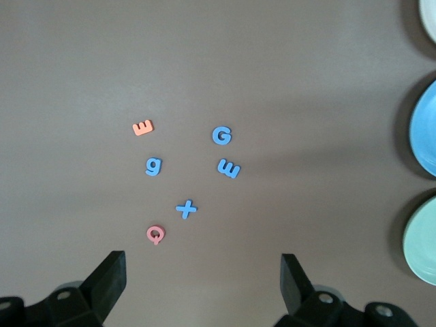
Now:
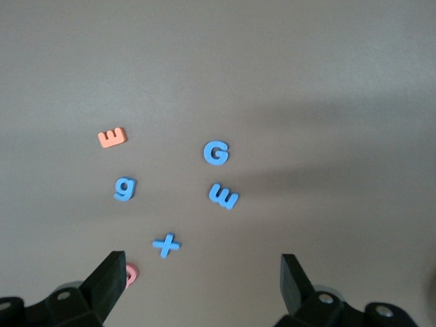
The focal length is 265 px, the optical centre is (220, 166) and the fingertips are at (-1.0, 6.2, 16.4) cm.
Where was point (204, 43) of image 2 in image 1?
[210, 53]
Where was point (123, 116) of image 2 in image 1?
[150, 111]
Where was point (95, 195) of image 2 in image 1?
[131, 172]
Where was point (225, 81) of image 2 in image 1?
[227, 81]
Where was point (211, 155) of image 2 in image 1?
[218, 137]
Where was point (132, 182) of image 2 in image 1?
[159, 161]
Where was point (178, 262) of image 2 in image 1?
[196, 222]
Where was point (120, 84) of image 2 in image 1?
[147, 87]
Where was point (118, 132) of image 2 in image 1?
[147, 123]
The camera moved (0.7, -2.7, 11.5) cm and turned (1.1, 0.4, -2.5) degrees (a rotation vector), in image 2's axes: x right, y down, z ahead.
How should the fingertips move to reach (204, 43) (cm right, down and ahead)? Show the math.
Match in image 1: (210, 53)
Lens distortion: small
Without the rotation = (210, 53) rotated by (-1.1, -0.4, 2.5) degrees = (213, 59)
Disparity in y = 59 - 43 = 16 px
Pixels from centre = 59 - 166 = -107 px
Depth = (focal length · move down - pixels from centre · move ahead) / disparity = (265 · (-2.7) - (-107) · 11.5) / 16 = (-715.5 - (-1230.5)) / 16 = 515 / 16 = 32.2 cm
Right of the camera = (x - centre x) · depth / focal length = (204 - 220) · 32.2 / 265 = -1.9 cm
Down from the camera = (y - centre y) · depth / focal length = (43 - 166) · 32.2 / 265 = -14.9 cm
Offset = (right, down, depth) - fingertips = (-1.9, -14.9, 32.2) - (-1.0, 6.2, 16.4) = (-0.9, -21.1, 15.8) cm
Would closing now pinch that exact spot? no
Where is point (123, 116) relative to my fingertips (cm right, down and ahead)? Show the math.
Match in image 1: (150, 111)
Lens distortion: small
Without the rotation = (150, 111) rotated by (-1.1, -0.4, 2.5) degrees = (151, 113)
Disparity in x = 151 - 123 = 28 px
Pixels from centre = 151 - 220 = -69 px
Depth = (focal length · move right - pixels from centre · move ahead) / disparity = (265 · 0.7 - (-69) · 11.5) / 28 = (185.5 - (-793.5)) / 28 = 979 / 28 = 35.0 cm
Right of the camera = (x - centre x) · depth / focal length = (123 - 220) · 35.0 / 265 = -12.8 cm
Down from the camera = (y - centre y) · depth / focal length = (116 - 166) · 35.0 / 265 = -6.6 cm
Offset = (right, down, depth) - fingertips = (-12.8, -6.6, 35.0) - (-1.0, 6.2, 16.4) = (-11.8, -12.8, 18.6) cm
Would closing now pinch that exact spot? no
